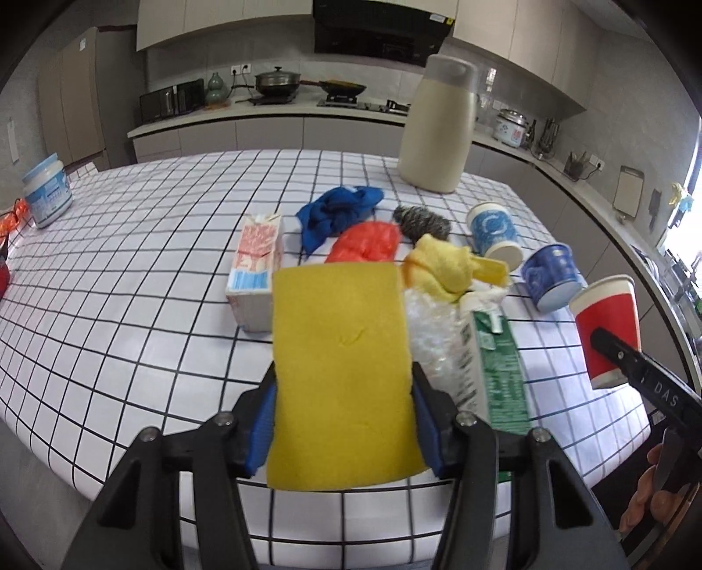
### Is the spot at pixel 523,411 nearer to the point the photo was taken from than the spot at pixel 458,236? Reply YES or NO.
YES

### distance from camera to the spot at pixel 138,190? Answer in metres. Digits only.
0.381

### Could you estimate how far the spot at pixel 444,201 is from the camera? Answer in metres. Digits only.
0.413

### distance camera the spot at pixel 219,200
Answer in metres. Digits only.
0.353

